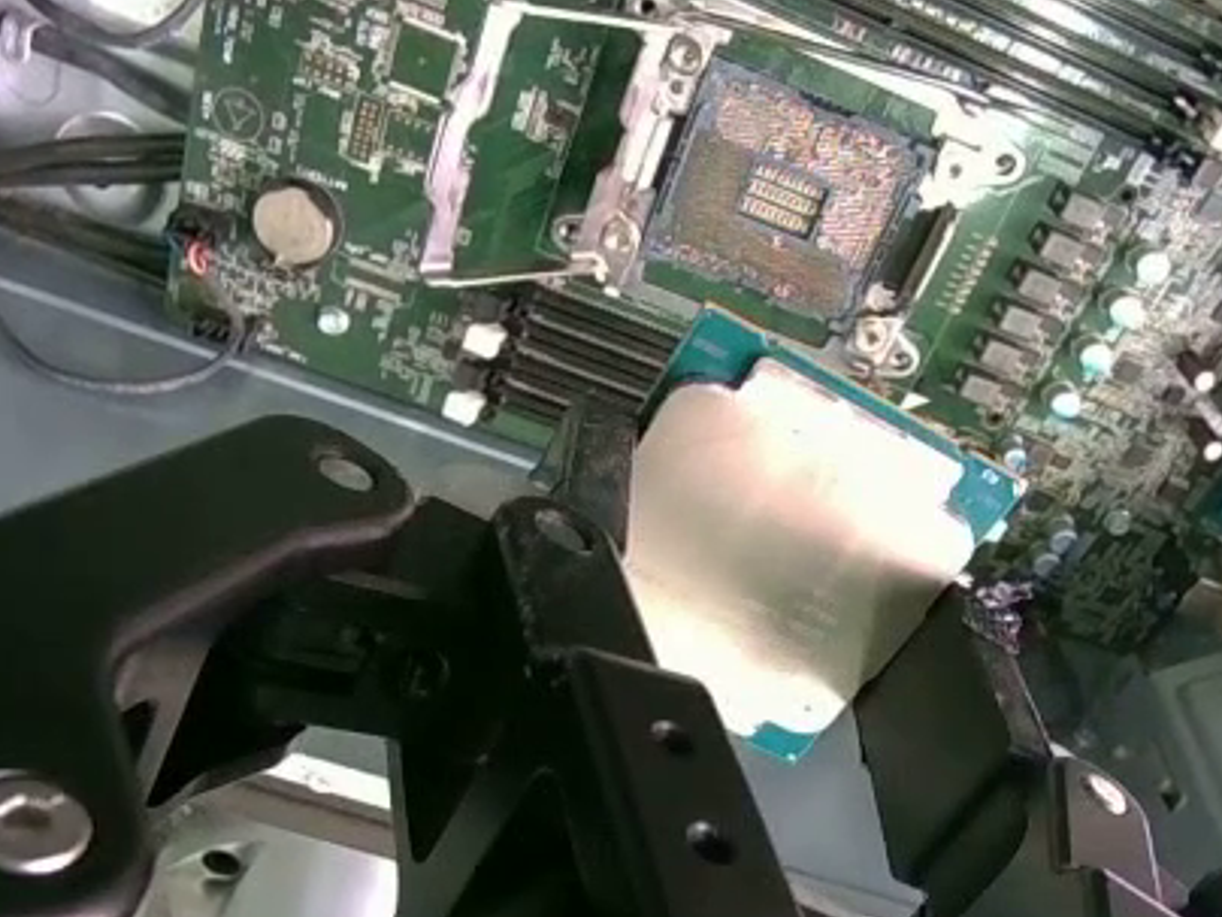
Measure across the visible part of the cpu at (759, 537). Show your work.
Real size ≈ 4.0 cm
Edges: (633, 461), (913, 630)
Apparent size = √((913 - 633)² + (630 - 461)²) = 327 px
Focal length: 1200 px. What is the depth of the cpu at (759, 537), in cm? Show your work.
Distance from the camera = focal length × real size / apparent size = 1200 × 4.0 / 327 = 14.7 cm
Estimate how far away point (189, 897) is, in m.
0.43
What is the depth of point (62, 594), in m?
0.08
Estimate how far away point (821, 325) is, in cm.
31.7
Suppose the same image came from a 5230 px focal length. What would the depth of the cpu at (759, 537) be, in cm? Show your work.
Distance from the camera = focal length × real size / apparent size = 5230 × 4.0 / 327 = 64.0 cm
